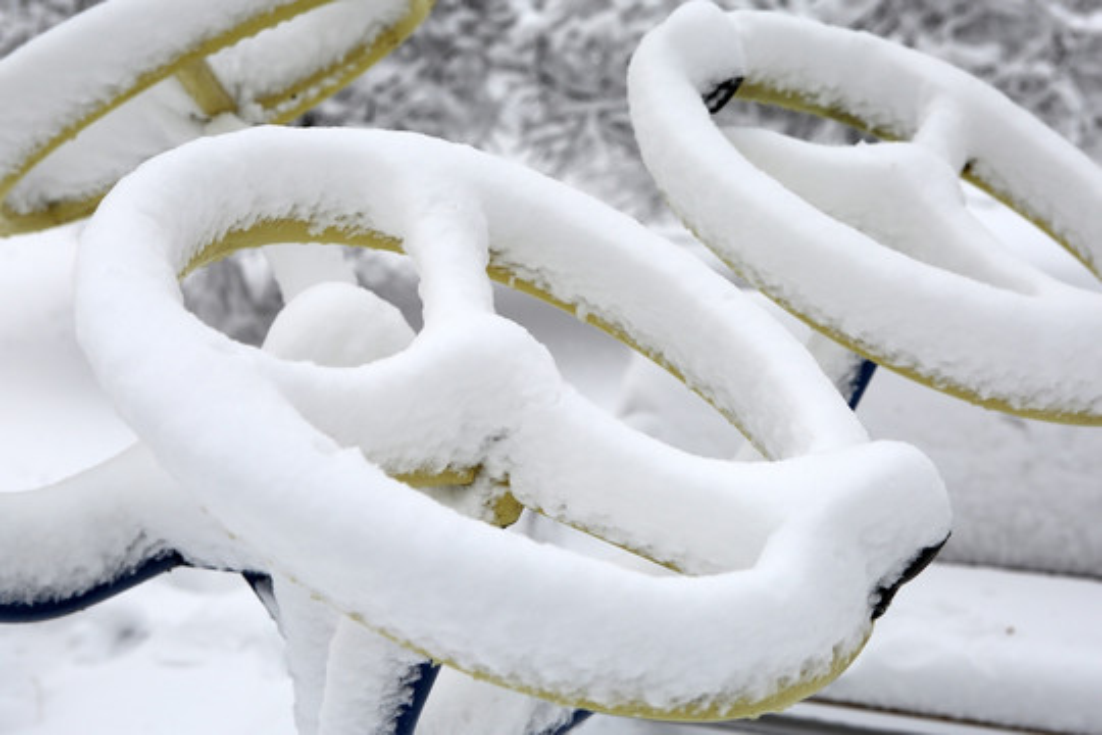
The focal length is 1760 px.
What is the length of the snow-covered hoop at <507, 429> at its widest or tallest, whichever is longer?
~16.9 inches
